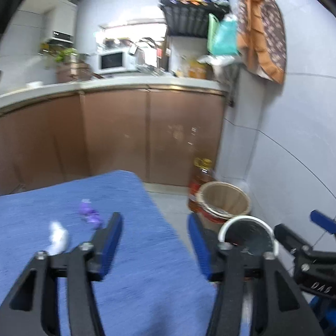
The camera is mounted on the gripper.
Between the crumpled white paper @ <58, 236> and the purple wrapper @ <90, 213>, what's the distance? Measure in mm. Return JSON. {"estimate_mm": 98}
Roughly how much farther back than the crumpled white paper @ <58, 236> is the point at <211, 187>? Measure in mm. Return JSON. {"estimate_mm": 610}
Give me the direct distance from the point at <121, 153> to the point at <139, 168>. Measure in mm. Return JSON. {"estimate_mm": 170}
Quick sanity check: the purple wrapper @ <90, 213> more than 700 millimetres out from the camera? Return JSON. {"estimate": false}
